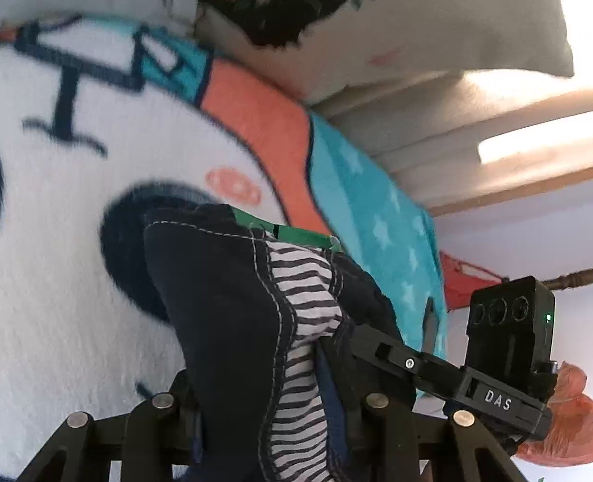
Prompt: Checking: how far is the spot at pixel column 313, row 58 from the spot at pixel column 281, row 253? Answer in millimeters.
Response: 185 millimeters

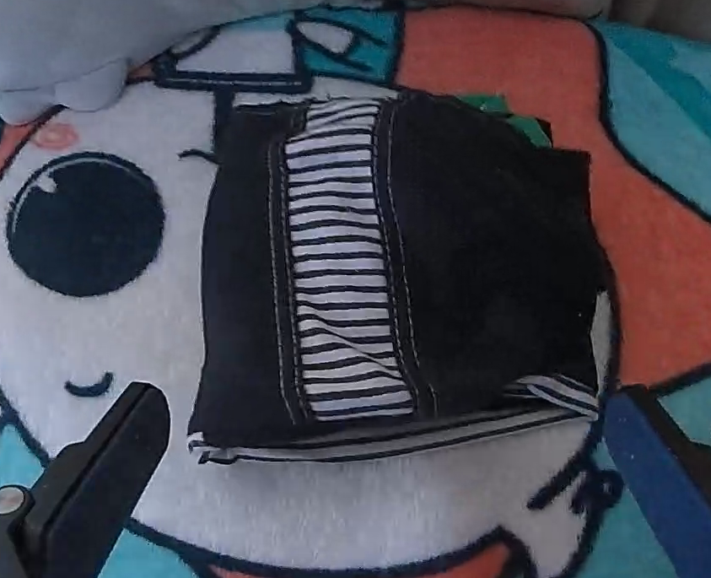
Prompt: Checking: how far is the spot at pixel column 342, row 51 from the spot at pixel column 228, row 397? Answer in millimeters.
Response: 215 millimeters

